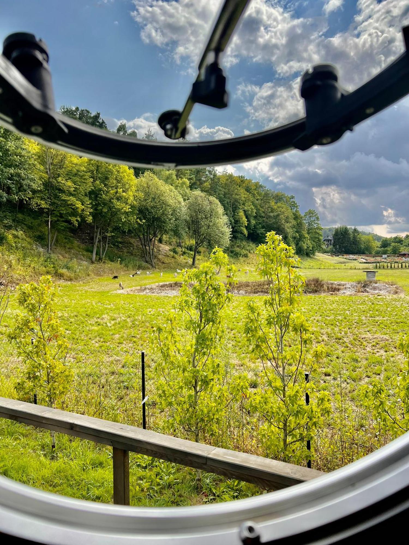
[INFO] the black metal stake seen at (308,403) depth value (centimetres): 464.0
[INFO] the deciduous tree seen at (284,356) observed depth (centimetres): 464.5
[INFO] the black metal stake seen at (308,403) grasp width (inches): 1.8
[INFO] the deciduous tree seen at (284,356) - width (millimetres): 845
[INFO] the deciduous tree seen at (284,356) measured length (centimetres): 296.0
